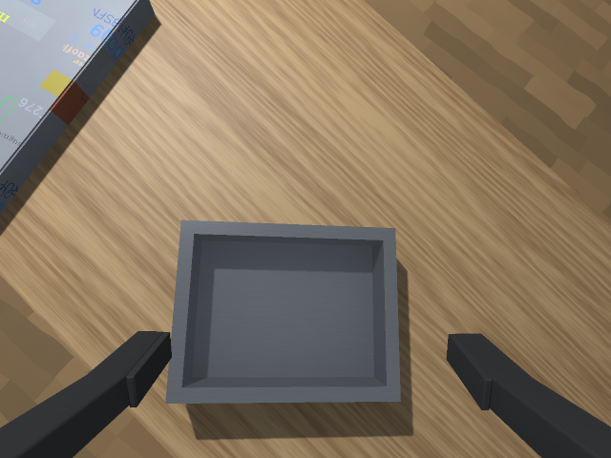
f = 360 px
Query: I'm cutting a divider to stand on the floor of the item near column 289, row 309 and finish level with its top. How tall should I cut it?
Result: approx. 2 centimetres
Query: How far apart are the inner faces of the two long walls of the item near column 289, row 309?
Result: approx. 7 centimetres
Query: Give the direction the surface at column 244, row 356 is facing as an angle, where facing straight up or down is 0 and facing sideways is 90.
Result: approx. 0 deg
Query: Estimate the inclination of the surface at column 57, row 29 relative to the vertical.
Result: approx. 90 deg
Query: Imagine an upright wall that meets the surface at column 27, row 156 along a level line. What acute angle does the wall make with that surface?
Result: approx. 0 deg
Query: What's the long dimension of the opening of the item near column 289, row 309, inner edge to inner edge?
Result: approx. 10 centimetres
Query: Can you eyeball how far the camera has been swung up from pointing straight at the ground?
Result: approx. 12 deg
